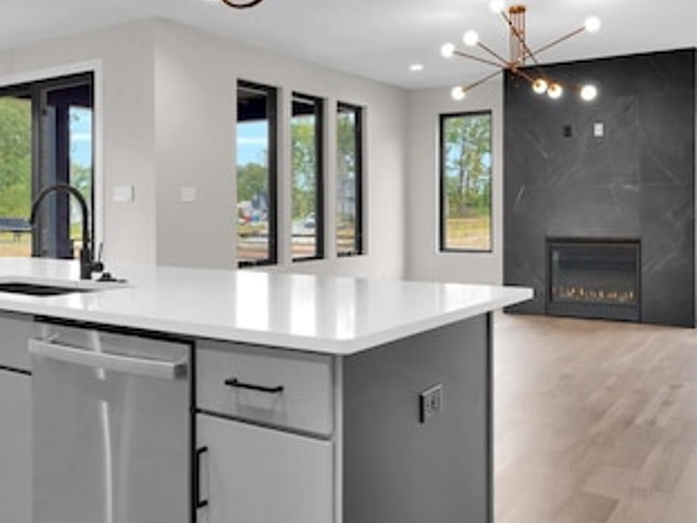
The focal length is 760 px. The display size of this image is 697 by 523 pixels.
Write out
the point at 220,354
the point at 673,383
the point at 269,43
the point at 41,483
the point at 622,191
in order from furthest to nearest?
the point at 622,191
the point at 269,43
the point at 673,383
the point at 41,483
the point at 220,354

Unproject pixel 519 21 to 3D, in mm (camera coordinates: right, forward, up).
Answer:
(1329, 6132, 1910)

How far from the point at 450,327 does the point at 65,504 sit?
1149 mm

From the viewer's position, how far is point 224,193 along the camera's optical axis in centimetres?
641

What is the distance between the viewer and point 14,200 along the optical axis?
23.2 ft

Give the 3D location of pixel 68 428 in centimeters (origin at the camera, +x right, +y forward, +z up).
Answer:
(-76, 201, -45)

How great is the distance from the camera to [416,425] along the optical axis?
1938 millimetres

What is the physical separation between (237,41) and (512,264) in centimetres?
395

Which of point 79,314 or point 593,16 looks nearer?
point 79,314

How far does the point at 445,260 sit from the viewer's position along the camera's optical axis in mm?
9565

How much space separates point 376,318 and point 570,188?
690cm

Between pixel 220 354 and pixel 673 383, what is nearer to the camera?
pixel 220 354

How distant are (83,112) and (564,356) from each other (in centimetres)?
466

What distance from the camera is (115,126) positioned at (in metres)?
5.91

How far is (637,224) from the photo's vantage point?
7.90 m

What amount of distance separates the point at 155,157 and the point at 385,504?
4425mm

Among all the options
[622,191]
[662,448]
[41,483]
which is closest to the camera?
[41,483]

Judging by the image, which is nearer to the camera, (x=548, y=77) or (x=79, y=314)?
(x=79, y=314)

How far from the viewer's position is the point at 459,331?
2.18m

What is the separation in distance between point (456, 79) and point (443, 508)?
7342mm

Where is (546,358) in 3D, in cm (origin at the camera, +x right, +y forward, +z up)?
(149, 611, -73)

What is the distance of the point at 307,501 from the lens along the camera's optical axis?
1635mm

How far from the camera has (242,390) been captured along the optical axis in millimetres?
1702
